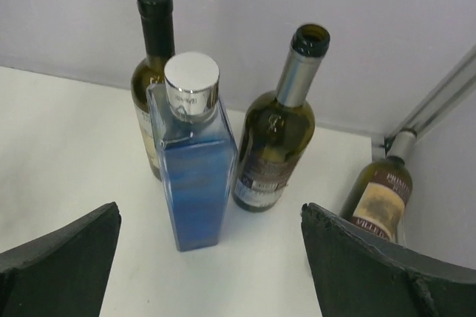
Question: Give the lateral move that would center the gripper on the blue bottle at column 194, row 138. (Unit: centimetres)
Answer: left 1.1 cm

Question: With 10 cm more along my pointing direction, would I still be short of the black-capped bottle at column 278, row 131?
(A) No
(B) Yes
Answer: (B)

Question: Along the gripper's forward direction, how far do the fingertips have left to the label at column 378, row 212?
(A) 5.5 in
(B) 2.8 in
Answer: (A)

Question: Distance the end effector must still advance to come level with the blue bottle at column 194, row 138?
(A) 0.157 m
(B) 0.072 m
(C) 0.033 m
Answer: (B)

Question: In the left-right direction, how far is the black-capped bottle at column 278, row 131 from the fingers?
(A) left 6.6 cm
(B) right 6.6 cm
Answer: (B)

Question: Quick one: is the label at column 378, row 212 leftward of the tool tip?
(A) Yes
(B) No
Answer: (B)

